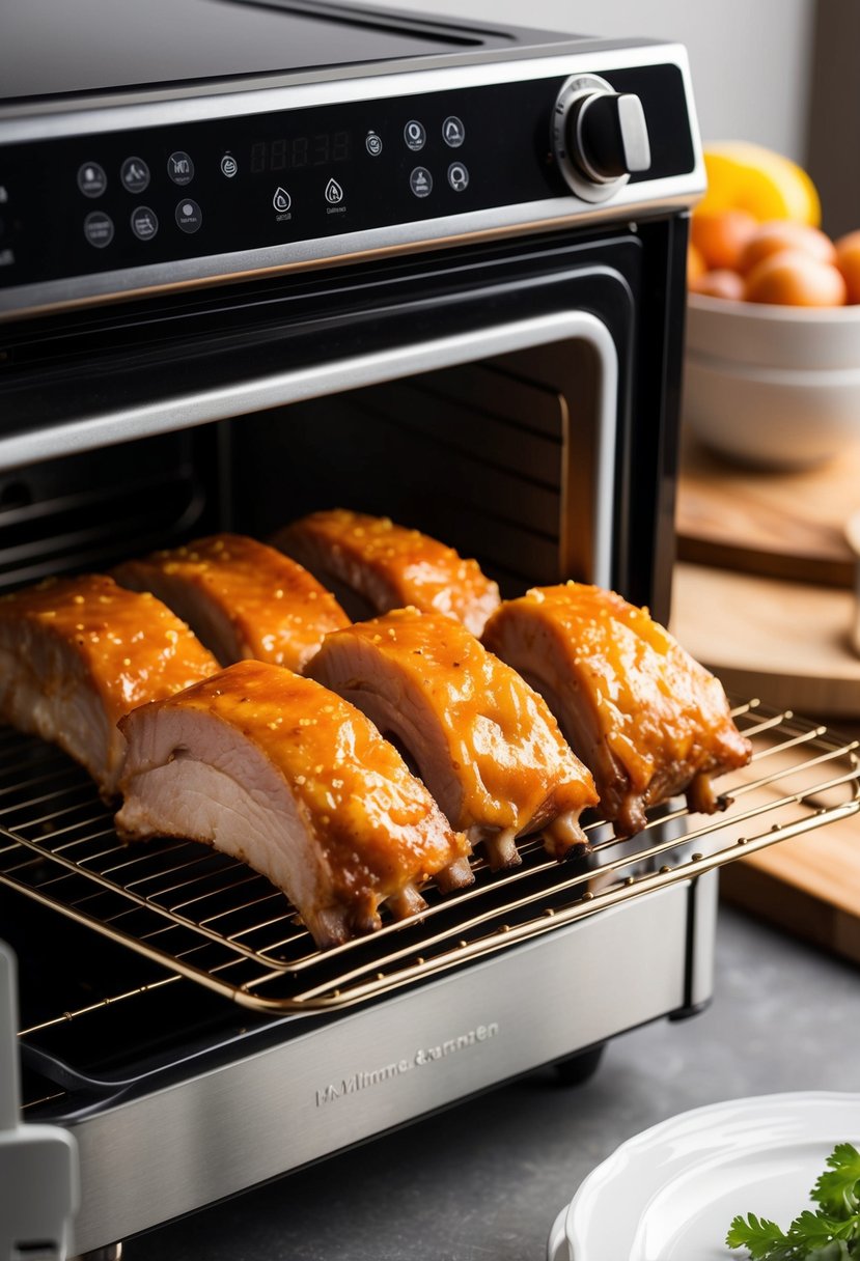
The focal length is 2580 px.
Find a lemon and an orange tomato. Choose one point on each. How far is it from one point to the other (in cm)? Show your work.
Lemon: at (758, 183), depth: about 146.1 cm
Orange tomato: at (795, 281), depth: about 133.9 cm
Difference in the image plane: about 7.2 cm
Depth difference = 146.1 - 133.9 = 12.2 cm
Distance = sqrt(difference in the image plane^2 + depth difference^2) = sqrt(7.2^2 + 12.2^2) = 14.2 cm
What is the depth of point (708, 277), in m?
1.387
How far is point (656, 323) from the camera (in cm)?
95.2
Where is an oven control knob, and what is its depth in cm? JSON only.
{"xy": [598, 136], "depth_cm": 88.6}
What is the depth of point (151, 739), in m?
0.882
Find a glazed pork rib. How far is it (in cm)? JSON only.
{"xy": [290, 794], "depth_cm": 82.9}
